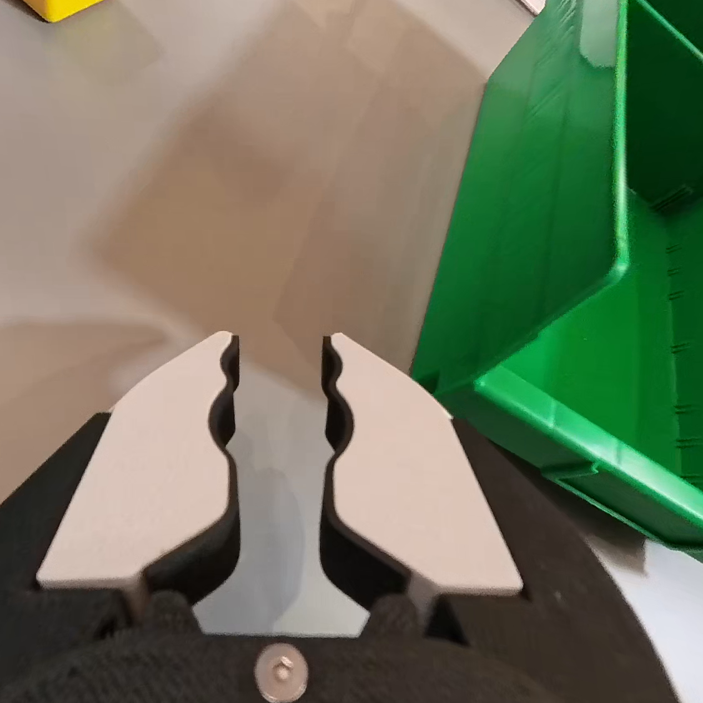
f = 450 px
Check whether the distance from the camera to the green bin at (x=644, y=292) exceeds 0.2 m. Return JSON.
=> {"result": true}
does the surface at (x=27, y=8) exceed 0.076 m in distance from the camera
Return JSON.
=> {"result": true}
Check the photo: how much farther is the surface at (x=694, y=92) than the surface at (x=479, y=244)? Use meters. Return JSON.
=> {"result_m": 0.121}
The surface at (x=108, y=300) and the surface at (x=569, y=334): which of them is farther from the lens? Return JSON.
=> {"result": "surface at (x=569, y=334)"}
